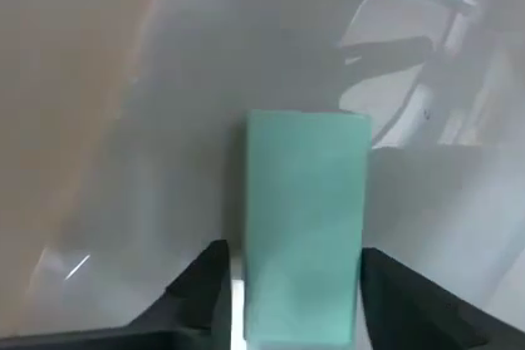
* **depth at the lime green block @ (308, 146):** 98 mm.
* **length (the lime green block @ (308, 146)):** 61 mm.
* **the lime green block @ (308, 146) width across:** 28 mm.
